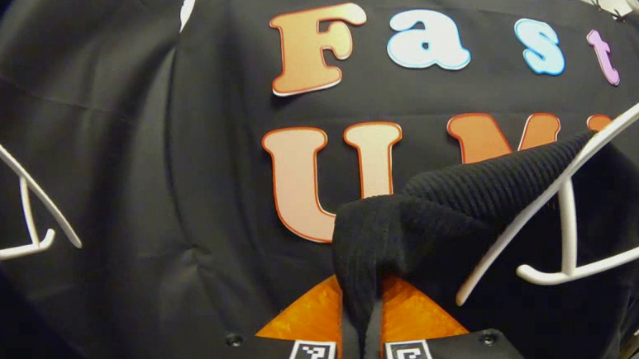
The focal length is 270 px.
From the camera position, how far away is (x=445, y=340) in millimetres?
69

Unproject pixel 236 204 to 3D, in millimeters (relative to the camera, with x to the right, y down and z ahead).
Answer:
(-229, 82, 706)

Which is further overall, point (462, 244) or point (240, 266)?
point (240, 266)

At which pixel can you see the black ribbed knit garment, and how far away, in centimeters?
(445, 218), 11.6 centimeters

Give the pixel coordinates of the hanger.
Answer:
[627, 177]

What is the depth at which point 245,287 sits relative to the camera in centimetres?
69.2

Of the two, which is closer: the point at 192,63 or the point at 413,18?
the point at 413,18

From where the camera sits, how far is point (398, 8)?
0.60 m

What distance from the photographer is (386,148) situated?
58.5 cm

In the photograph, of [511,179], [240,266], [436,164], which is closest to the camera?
[511,179]

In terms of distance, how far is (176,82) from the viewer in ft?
2.26

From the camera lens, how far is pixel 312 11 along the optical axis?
0.64 metres

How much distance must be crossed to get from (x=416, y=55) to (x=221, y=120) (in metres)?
0.57

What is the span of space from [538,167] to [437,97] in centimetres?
54.9

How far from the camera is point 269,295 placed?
2.315ft

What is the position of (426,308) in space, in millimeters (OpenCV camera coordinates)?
(43, 66, 97)

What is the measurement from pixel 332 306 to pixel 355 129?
0.54 m

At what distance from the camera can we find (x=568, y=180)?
9.1cm

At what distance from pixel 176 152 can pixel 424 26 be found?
2.658ft
